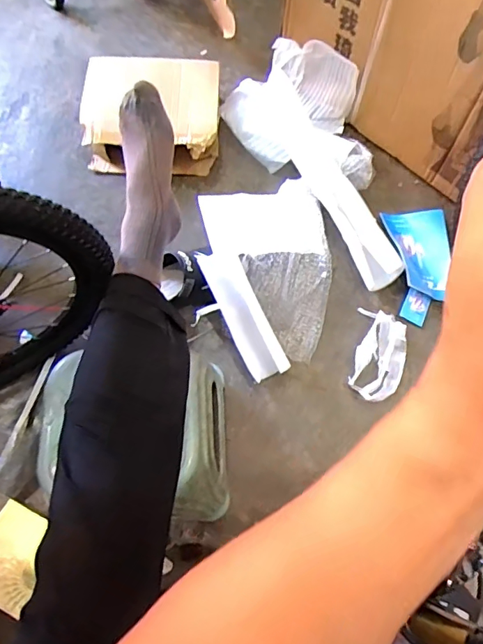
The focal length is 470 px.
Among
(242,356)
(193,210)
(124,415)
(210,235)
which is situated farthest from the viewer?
(193,210)

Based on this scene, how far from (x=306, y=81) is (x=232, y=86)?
0.21 m

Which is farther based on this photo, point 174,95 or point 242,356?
point 174,95

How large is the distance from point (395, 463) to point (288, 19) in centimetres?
118.7

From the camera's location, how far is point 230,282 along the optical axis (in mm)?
872

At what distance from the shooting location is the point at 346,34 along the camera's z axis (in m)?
0.98

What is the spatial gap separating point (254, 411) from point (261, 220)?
15.79 inches

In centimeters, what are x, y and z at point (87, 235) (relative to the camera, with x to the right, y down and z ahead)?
(-20.9, -11.7, 63.1)

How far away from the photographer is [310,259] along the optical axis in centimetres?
95.0

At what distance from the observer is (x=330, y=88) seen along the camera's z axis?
1103 mm

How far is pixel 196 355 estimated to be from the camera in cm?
71.1

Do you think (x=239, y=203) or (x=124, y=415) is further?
(x=239, y=203)

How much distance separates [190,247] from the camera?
3.048 feet

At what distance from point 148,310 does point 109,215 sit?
0.52 meters

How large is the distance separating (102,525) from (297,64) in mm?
1096

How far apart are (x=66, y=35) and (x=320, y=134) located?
84.8 cm

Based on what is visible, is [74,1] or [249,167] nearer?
[249,167]

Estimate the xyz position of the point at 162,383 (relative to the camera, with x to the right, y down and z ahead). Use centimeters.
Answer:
(-10.2, 7.9, 60.5)

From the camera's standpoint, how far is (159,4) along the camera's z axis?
1.36m

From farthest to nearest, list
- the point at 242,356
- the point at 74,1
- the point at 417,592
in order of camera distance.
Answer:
the point at 74,1
the point at 242,356
the point at 417,592

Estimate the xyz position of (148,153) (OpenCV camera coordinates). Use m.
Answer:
(-0.134, -0.242, 0.667)

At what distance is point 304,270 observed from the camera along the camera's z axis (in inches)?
36.92

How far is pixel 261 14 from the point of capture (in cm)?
131.9
